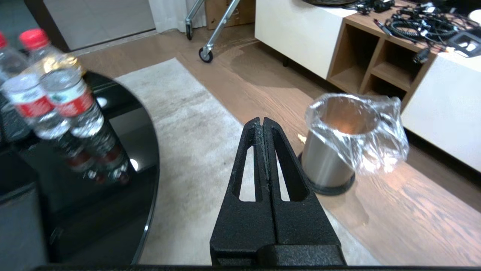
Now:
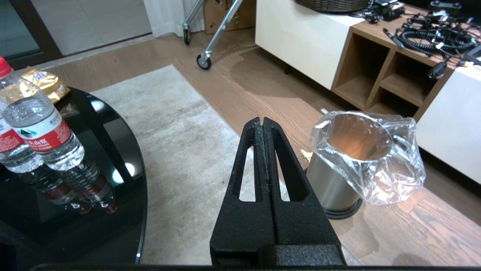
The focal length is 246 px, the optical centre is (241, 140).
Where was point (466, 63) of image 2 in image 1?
[447, 48]
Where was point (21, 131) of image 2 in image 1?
[53, 96]
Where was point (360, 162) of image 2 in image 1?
[349, 137]
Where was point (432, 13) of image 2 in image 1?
[420, 5]
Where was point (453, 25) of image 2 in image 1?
[438, 15]
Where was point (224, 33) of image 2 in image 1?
[225, 29]
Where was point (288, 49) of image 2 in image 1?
[286, 41]
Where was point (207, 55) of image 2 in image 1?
[209, 48]
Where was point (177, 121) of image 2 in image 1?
[180, 109]
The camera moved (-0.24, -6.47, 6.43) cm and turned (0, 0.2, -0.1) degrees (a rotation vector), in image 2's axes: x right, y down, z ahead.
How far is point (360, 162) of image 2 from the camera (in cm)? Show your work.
Same point in image 1: (349, 137)
Lens distortion: small
With the camera's turn undone = (349, 137) rotated by (0, -0.2, 0.1) degrees = (348, 137)
Shift in y = 137 - 162 = -25 px
Pixels from centre = 137 - 140 = -3 px
Depth = (focal length × move down - pixels from centre × move ahead) / shift = (246 × (-6.47) - (-3) × 6.43) / (-25) = (-1591.62 - (-19.29)) / (-25) = -1572.33 / (-25) = 62.9 cm
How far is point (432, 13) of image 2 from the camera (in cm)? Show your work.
Same point in image 1: (420, 5)
Lens distortion: small
With the camera's turn undone = (420, 5) rotated by (0, -0.2, 0.1) degrees = (419, 6)
Shift in x = 419 - 432 = -13 px
Pixels from centre = 419 - 241 = 178 px
Depth = (focal length × move right - pixels from centre × move ahead) / shift = (246 × (-0.24) - 178 × 6.43) / (-13) = (-59.04 - 1144.54) / (-13) = -1203.58 / (-13) = 92.6 cm
